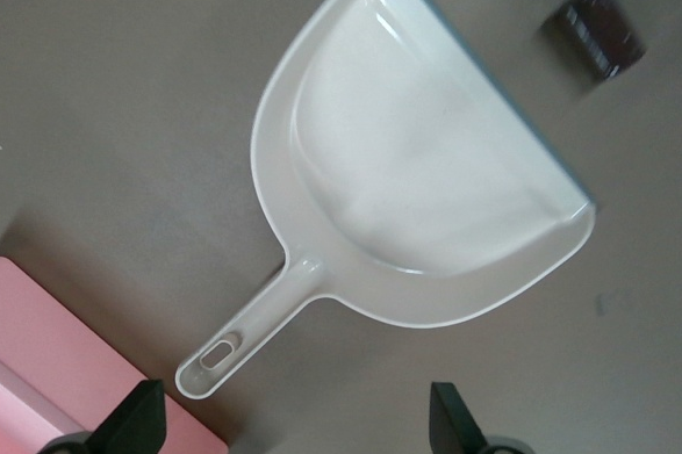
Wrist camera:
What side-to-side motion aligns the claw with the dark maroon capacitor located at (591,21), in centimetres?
17.1 cm right
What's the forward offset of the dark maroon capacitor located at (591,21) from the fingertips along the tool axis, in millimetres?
121 mm
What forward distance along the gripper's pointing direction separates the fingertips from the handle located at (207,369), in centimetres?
16.0 cm
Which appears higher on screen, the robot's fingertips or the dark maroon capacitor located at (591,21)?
the dark maroon capacitor located at (591,21)
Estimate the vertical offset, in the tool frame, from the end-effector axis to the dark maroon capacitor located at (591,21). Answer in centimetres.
18.3 cm up
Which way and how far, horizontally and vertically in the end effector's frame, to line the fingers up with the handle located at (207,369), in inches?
3.0 in left, then 1.9 in down
